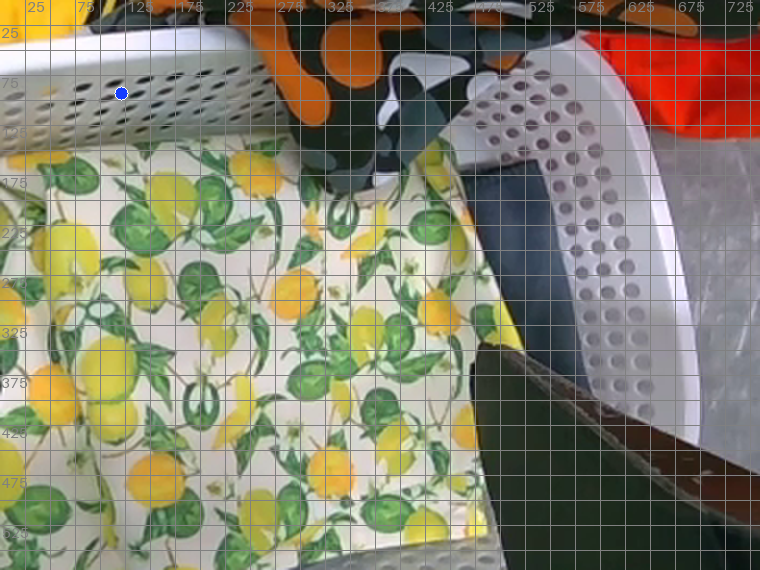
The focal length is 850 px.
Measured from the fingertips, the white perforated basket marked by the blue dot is 18.0 cm away.
